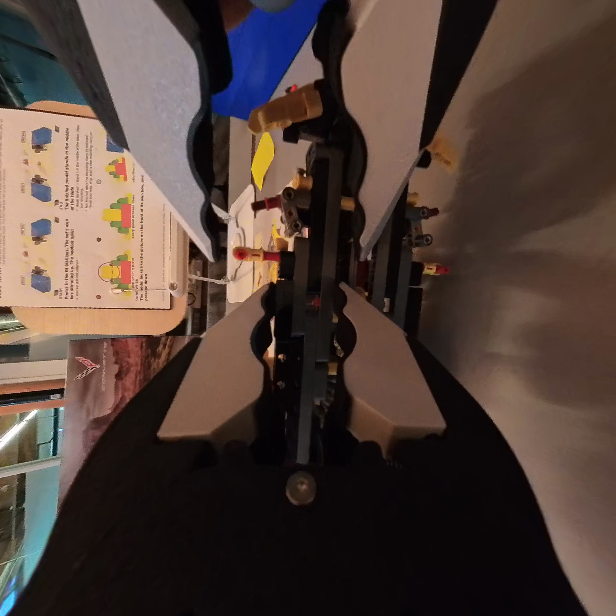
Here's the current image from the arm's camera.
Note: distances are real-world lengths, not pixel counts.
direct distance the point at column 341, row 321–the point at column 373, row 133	2.6 inches
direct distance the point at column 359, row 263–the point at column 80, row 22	5.0 inches
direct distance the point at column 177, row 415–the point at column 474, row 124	8.8 inches
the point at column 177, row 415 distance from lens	2.6 inches
